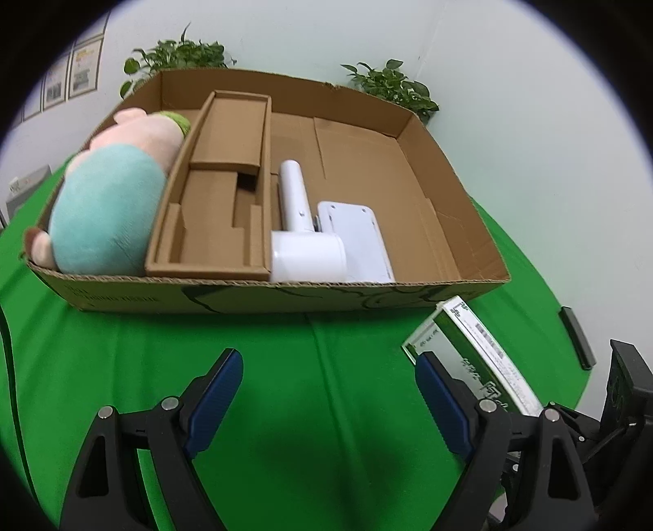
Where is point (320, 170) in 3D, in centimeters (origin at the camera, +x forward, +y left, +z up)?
(32.0, 1.1, 15.3)

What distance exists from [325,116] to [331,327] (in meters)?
0.373

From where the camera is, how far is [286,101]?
344 mm

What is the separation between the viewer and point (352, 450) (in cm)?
15.6

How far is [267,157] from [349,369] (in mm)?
208

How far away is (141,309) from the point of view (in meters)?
0.155

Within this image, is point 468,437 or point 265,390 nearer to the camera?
point 468,437

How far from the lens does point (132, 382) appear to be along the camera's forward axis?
133 mm

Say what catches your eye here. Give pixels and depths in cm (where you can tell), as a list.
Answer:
- soft pink-and-teal plush toy (109, 208)
- smooth white plastic hair dryer (302, 233): 19.9 cm
- folded cardboard insert (216, 196): 20.1 cm

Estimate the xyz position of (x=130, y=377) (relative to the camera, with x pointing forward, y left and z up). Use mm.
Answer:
(135, 148, -71)

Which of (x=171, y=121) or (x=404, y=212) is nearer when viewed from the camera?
(x=171, y=121)

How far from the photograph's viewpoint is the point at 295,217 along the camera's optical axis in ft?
0.721

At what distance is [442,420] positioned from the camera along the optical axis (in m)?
0.080

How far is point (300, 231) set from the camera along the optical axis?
208mm

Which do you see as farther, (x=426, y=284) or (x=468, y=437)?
(x=426, y=284)

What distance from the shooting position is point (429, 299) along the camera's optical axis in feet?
0.761

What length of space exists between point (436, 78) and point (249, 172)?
1136 millimetres

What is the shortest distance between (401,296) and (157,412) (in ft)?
0.622
